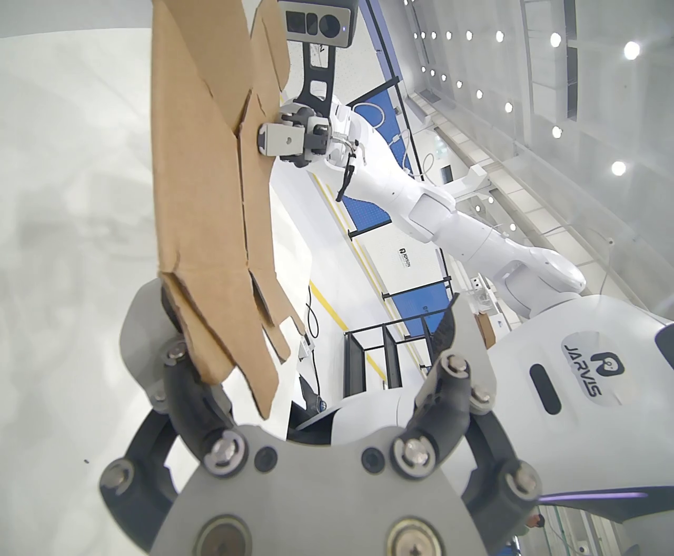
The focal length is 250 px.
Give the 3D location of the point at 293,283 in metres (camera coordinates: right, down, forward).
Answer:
(-0.070, 0.001, 0.623)

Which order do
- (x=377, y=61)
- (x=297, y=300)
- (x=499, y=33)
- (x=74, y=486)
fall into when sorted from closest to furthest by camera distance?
(x=74, y=486)
(x=297, y=300)
(x=377, y=61)
(x=499, y=33)

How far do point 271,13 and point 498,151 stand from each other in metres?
6.385

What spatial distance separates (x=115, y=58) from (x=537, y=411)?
746 millimetres

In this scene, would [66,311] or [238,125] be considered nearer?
[238,125]

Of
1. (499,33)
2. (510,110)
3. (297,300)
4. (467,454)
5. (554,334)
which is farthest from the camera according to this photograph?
(510,110)

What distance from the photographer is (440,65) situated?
5.215 meters

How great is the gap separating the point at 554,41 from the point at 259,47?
5111 mm

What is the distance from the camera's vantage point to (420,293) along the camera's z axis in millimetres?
4045

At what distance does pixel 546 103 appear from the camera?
11.453 ft

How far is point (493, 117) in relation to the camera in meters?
4.720

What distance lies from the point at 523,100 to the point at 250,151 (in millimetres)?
5796

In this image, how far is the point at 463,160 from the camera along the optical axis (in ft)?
17.242

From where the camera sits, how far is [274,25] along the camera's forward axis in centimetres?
15.6

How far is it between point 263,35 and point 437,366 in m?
0.200

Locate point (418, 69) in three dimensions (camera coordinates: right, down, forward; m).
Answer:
(2.161, -4.771, 5.389)

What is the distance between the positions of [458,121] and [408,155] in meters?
3.882

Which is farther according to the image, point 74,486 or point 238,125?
point 74,486

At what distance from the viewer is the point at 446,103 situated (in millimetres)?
5576

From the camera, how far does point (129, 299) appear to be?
0.261m

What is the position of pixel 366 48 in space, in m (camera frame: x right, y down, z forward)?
(0.415, -2.164, 2.219)

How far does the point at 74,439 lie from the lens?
18.5 centimetres

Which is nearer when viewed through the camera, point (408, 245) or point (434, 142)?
point (408, 245)
